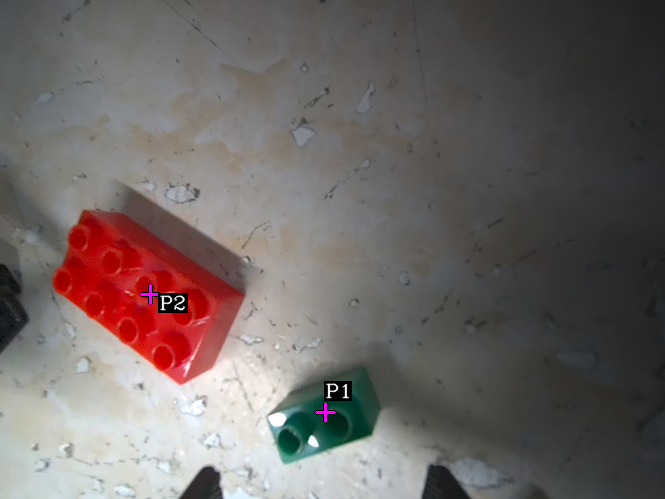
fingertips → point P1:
24 millimetres
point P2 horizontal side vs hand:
left
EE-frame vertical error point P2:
up 18 millimetres
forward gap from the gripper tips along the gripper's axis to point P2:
54 millimetres
